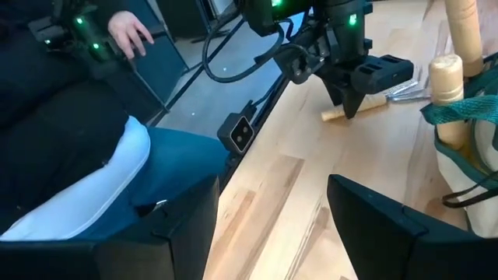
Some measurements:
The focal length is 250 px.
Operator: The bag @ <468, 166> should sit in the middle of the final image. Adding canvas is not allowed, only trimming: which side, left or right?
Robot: left
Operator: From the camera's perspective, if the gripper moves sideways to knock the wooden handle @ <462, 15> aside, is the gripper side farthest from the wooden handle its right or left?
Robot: left
